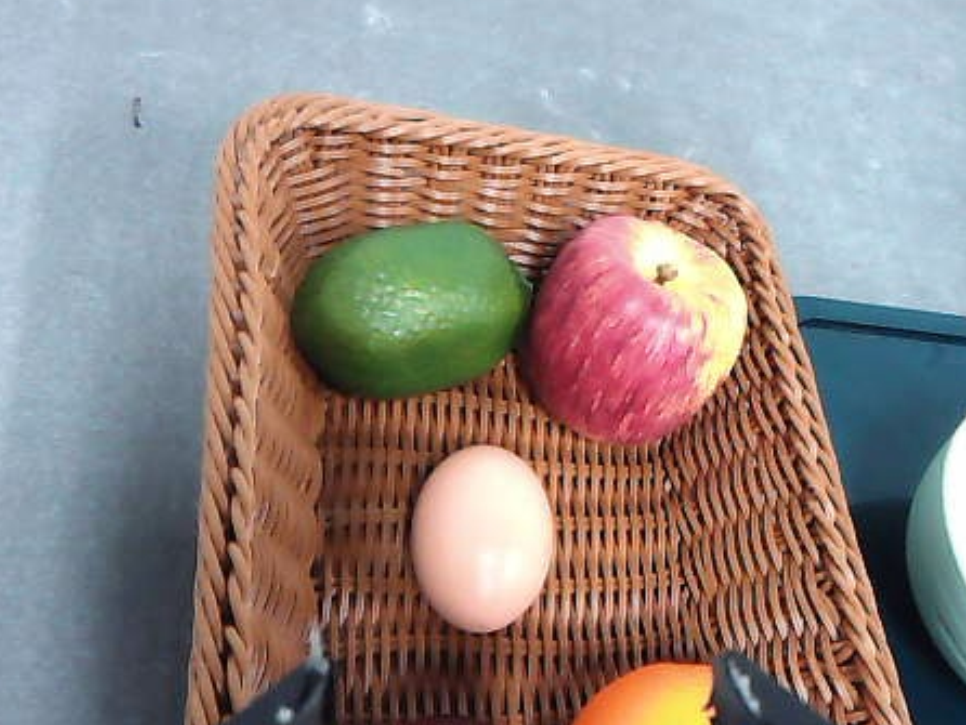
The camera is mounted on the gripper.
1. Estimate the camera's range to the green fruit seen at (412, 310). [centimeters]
~30.3 centimeters
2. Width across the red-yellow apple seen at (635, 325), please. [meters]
~0.069 meters
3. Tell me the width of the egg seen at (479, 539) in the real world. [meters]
~0.044 meters
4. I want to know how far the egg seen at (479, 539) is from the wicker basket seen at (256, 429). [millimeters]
~71 millimeters
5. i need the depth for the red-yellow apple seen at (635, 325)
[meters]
~0.308 meters
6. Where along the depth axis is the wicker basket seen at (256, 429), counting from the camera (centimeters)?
~26.8 centimeters
